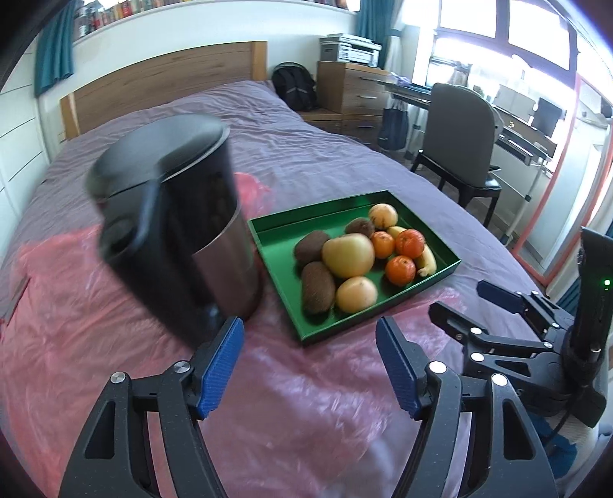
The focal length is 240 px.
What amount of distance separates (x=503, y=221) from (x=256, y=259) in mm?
1707

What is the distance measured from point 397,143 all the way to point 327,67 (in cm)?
80.8

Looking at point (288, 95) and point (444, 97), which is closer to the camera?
point (444, 97)

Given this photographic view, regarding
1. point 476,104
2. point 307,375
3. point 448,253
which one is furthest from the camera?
point 476,104

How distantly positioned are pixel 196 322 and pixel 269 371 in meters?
0.120

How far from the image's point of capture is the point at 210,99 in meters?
1.012

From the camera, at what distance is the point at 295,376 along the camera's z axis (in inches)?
9.14

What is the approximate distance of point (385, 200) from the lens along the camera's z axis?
47.1cm

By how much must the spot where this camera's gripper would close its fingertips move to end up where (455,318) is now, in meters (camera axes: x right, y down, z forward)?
(0.106, 0.008, 0.008)

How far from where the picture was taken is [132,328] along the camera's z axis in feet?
0.842

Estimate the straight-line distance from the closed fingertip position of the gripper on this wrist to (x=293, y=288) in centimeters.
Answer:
19.3

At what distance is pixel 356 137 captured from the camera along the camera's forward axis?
5.501ft

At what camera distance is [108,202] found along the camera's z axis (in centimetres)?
9.3

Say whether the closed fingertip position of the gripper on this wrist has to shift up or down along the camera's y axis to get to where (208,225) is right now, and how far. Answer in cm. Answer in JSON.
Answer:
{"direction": "up", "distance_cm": 6.0}

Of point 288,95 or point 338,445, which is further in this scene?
point 288,95

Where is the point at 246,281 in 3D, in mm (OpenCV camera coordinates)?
(-70, 26, 263)

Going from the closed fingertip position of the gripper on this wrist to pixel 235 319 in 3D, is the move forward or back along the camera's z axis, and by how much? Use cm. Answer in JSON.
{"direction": "back", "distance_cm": 1.9}

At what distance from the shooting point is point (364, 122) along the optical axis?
160.4cm

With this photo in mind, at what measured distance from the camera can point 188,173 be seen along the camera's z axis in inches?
5.00

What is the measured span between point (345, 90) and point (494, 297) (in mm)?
1712

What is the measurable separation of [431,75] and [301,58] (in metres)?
1.043

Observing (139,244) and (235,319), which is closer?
(139,244)

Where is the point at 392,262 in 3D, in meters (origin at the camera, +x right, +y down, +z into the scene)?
(0.123, 0.006, 0.323)

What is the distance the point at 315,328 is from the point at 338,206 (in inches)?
9.64

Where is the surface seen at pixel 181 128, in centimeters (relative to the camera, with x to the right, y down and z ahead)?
(-9.9, -10.2, 14.6)

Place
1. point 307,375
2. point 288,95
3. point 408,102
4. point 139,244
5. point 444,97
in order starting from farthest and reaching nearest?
1. point 288,95
2. point 408,102
3. point 444,97
4. point 307,375
5. point 139,244

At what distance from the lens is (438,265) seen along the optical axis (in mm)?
360
